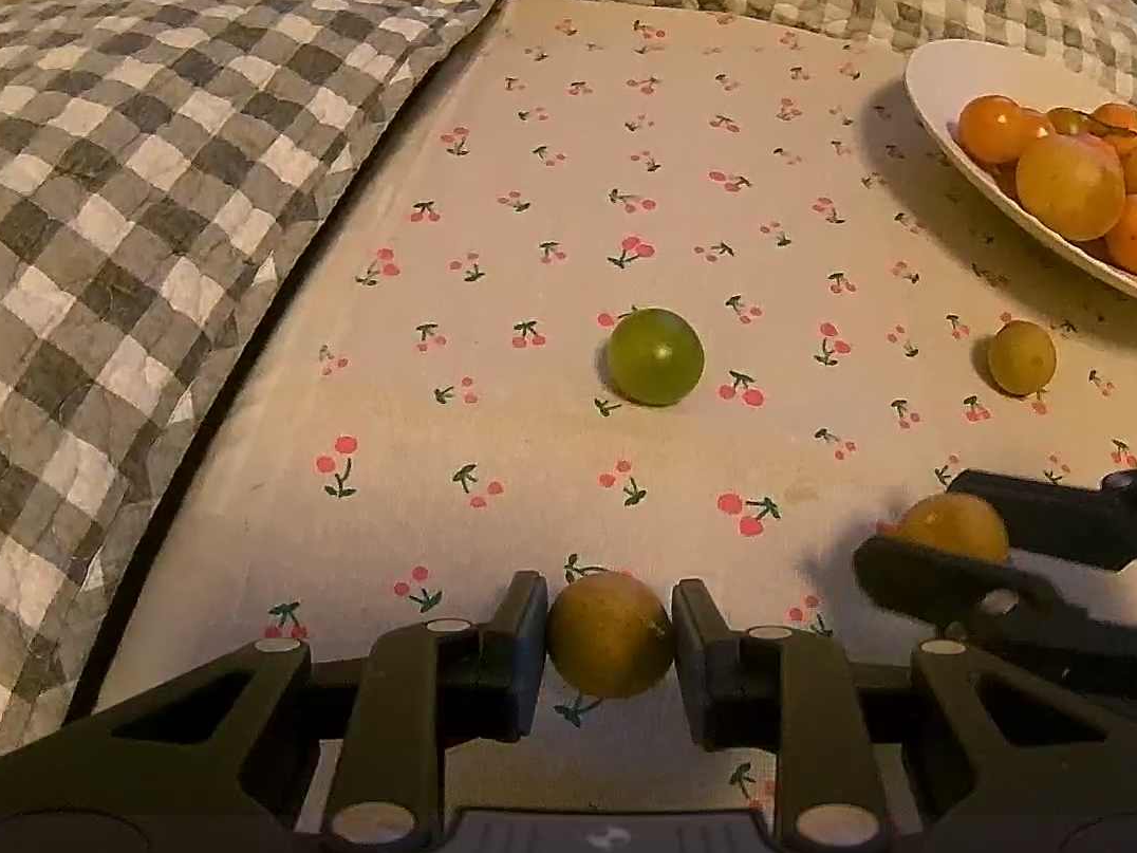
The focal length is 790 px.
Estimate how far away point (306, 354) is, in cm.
22.4
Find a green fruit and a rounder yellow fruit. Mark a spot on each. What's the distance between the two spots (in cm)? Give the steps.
Green fruit: at (657, 360), depth ≈ 21.9 cm
Rounder yellow fruit: at (610, 632), depth ≈ 14.0 cm
Difference in the image plane ≈ 5.6 cm
Depth difference = 21.9 - 14.0 = 7.9 cm
Total distance = sqrt(difference in the image plane^2 + depth difference^2) = sqrt(5.6^2 + 7.9^2) = 9.7 cm
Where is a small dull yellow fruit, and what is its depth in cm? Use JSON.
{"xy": [956, 522], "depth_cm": 16.7}
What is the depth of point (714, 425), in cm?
23.0
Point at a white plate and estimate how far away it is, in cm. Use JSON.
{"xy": [950, 74], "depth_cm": 34.1}
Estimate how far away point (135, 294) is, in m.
0.178
